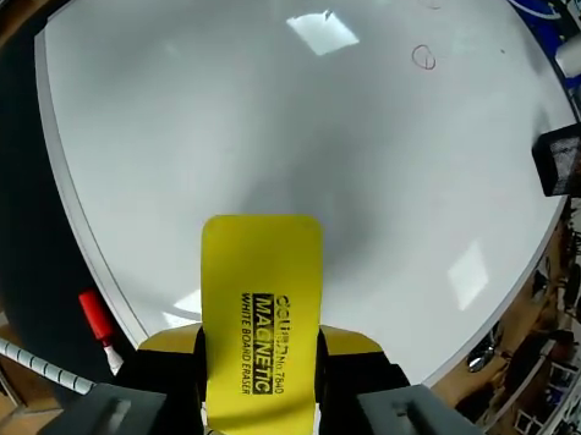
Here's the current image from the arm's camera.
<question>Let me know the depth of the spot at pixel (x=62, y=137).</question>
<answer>5.8 inches</answer>
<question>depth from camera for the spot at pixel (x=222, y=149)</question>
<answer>6.5 inches</answer>
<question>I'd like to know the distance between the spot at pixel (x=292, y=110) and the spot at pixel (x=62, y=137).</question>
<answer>7.7 inches</answer>
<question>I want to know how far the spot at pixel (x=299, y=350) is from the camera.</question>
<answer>3.5 inches</answer>
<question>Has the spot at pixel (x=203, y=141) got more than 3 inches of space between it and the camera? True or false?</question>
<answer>true</answer>
